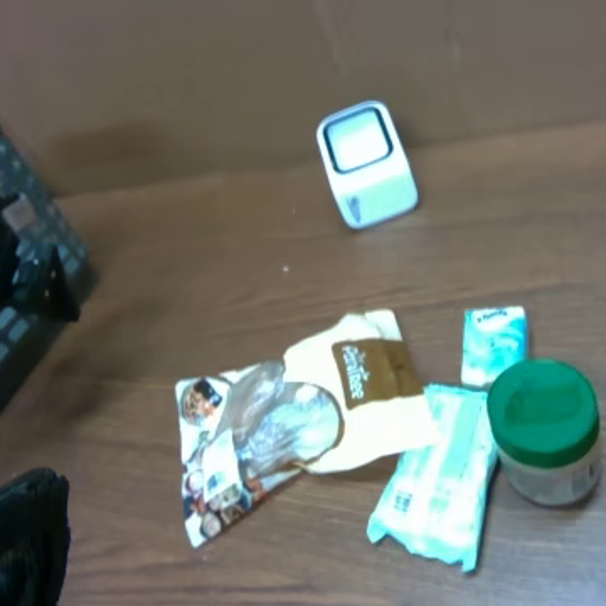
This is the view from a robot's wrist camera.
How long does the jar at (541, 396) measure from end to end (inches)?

close to 3.9 in

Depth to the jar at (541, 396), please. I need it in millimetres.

About 334 mm.

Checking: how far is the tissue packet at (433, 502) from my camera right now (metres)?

0.376 m.

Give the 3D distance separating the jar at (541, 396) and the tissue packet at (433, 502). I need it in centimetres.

roughly 10.9 cm

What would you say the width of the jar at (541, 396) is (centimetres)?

About 6.0 cm.

